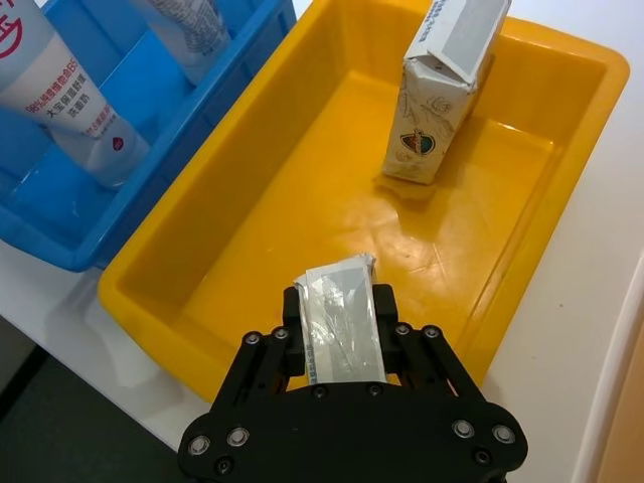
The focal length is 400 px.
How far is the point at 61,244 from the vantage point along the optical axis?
21.6 centimetres

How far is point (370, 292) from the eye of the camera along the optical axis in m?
0.154

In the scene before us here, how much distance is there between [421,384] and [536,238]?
0.284ft

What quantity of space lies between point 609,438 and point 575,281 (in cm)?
8.2

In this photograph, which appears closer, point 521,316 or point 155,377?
point 521,316

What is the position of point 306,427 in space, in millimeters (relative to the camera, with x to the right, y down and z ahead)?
(-5, 52, 110)

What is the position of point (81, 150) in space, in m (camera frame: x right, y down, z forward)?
(-0.159, -0.059, 0.257)

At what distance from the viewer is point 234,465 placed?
98 mm

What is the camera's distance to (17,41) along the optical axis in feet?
0.648

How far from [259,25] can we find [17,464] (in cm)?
109.7

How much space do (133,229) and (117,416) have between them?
830 millimetres

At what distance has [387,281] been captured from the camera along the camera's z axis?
9.66 inches

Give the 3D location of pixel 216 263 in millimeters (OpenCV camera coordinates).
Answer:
(-71, 15, 264)

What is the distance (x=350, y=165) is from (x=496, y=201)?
9.8cm

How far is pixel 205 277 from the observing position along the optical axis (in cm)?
26.1

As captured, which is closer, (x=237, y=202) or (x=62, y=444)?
(x=237, y=202)

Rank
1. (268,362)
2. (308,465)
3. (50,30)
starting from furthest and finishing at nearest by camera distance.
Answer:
(50,30), (268,362), (308,465)

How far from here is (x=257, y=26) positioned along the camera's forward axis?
0.801 ft

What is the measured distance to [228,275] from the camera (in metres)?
0.263

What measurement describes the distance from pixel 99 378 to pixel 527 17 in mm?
406

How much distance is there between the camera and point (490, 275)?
23.6 cm

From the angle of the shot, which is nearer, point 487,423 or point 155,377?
point 487,423

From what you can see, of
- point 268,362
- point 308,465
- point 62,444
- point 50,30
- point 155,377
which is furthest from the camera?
point 62,444
